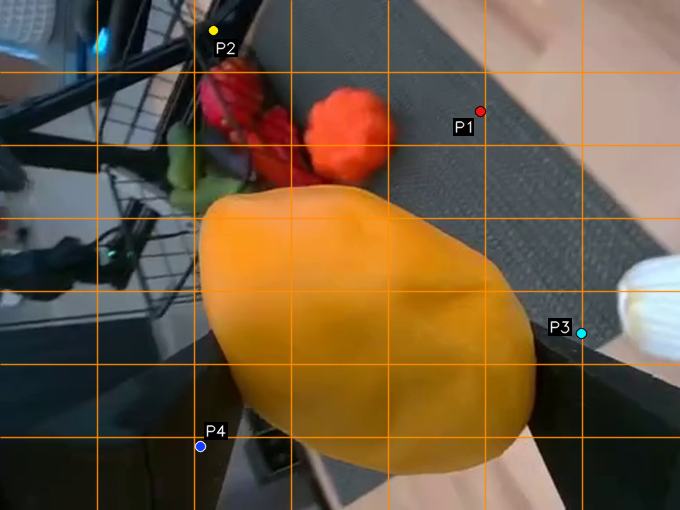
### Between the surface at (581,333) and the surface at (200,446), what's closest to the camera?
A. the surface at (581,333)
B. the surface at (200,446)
B

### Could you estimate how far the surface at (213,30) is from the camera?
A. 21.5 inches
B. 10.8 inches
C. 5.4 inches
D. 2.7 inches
A

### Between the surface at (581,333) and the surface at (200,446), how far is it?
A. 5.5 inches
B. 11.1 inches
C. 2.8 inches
B

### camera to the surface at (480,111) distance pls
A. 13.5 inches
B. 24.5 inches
A

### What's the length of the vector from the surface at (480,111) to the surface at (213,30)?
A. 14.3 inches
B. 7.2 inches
A

